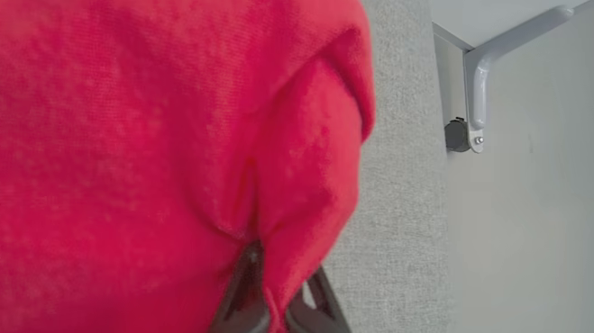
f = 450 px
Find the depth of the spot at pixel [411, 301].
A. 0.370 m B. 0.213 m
B.
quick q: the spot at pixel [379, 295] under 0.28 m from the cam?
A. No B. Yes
B.
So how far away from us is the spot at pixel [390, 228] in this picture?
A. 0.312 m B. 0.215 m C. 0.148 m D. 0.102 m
B.
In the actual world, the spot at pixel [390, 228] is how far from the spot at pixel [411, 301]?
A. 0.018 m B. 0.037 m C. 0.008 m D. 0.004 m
B.
